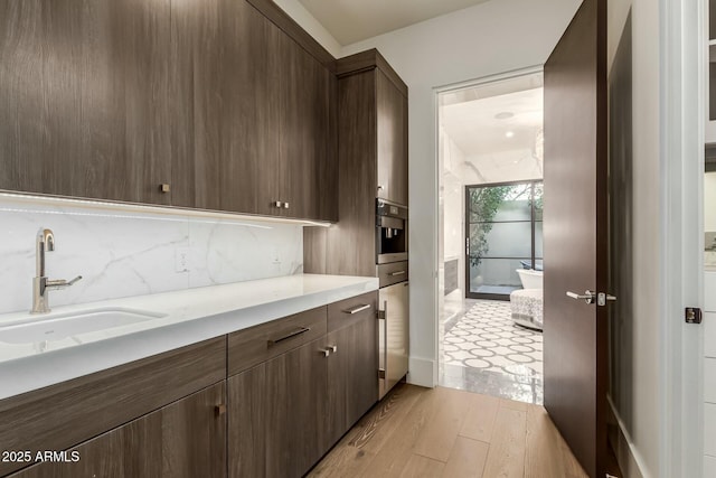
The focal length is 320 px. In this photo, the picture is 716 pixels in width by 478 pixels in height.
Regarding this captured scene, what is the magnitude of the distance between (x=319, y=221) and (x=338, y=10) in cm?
173

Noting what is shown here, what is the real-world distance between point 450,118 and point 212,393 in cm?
442

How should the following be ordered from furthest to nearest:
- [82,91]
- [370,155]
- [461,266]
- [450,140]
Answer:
1. [461,266]
2. [450,140]
3. [370,155]
4. [82,91]

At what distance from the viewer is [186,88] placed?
4.41ft

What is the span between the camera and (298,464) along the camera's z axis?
4.75ft

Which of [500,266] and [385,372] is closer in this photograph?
[385,372]

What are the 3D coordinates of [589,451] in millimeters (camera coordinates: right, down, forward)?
(1130, 1040, 1570)

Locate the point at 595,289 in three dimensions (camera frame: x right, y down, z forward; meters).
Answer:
(1.12, 0.24, 1.51)

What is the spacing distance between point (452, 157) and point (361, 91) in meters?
3.81

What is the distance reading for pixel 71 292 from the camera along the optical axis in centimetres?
123

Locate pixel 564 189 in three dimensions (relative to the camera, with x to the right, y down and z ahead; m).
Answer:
(1.22, -0.29, 1.89)

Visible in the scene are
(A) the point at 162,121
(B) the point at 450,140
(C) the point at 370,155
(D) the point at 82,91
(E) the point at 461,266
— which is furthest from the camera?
(E) the point at 461,266

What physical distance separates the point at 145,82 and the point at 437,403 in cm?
250

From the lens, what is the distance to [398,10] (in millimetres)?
2562

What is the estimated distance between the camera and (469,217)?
6629mm

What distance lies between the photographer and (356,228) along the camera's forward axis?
88.7 inches

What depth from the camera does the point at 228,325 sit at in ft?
3.69

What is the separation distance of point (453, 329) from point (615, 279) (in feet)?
8.40

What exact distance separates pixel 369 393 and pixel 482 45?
106 inches

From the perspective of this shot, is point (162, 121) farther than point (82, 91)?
Yes

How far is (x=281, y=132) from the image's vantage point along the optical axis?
6.12 ft

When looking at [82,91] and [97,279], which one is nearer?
[82,91]

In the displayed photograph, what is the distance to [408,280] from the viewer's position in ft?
8.87
